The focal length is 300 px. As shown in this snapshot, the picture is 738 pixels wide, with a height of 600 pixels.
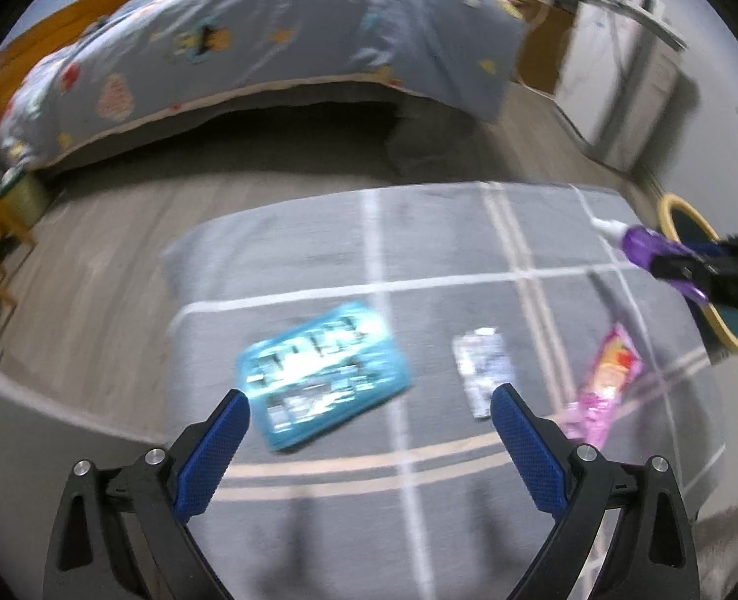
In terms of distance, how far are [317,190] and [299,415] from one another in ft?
1.757

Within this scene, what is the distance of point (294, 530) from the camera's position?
0.138m

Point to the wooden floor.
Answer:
(104, 257)

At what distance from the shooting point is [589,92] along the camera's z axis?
64.3 cm

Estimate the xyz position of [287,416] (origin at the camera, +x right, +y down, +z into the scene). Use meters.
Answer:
(-0.049, 0.069, 0.167)

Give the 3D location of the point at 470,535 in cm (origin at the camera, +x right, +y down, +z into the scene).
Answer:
(6.1, 14.2, 13.6)

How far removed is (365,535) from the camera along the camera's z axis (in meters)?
0.138

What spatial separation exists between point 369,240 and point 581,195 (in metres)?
0.267

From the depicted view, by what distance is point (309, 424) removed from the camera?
16.6 centimetres

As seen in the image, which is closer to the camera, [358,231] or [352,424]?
[352,424]

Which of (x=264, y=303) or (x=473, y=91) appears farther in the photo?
(x=473, y=91)

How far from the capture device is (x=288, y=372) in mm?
179

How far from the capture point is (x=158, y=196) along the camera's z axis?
2.048ft

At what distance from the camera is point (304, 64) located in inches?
17.86

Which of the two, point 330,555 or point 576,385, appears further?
point 576,385

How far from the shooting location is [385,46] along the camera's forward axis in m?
0.401

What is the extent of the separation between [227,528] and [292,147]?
30.74 inches

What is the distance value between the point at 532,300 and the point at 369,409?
15.1 centimetres
